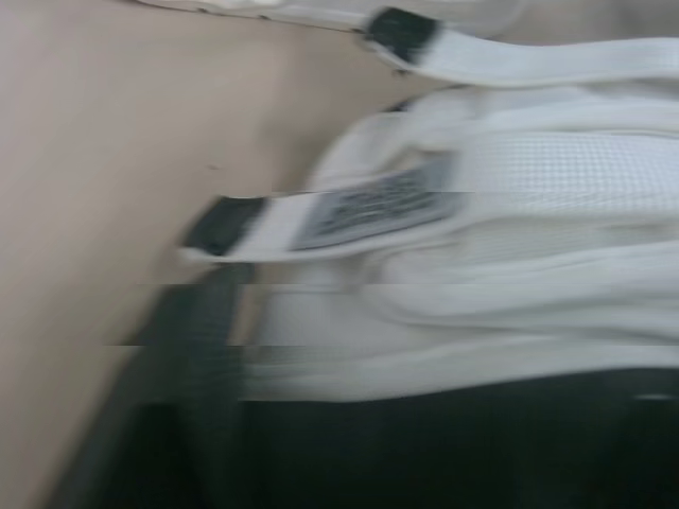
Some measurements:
What distance separates the point at <293, 230> from the camera? Use inches.
It's 3.6 inches away.

What is the depth value of the point at <362, 204>? Use inches.
Maybe 3.5 inches.

What's the z-distance of the point at <194, 233> from the camera? Use inches.
Somewhere near 3.7 inches.

Give me the depth of the point at <625, 251>. Use inches.
The point at <625, 251> sits about 2.9 inches away.

How far is the point at <370, 190> from where the picture was taken? Use inches.
Somewhere near 3.6 inches.

Tell me the distance from the viewpoint to the point at <584, 173>. Use inches.
Somewhere near 3.0 inches.

